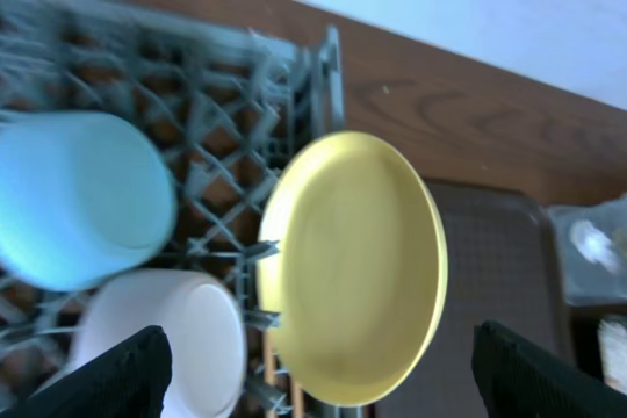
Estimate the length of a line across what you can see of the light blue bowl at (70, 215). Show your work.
Physical size: about 10.6 cm
Edge pixels: (64, 112), (73, 290)
Apparent size = sqrt((73 - 64)^2 + (290 - 112)^2) = 178 px
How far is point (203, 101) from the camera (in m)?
0.355
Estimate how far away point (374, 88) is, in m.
0.467
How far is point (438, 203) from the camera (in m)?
0.464
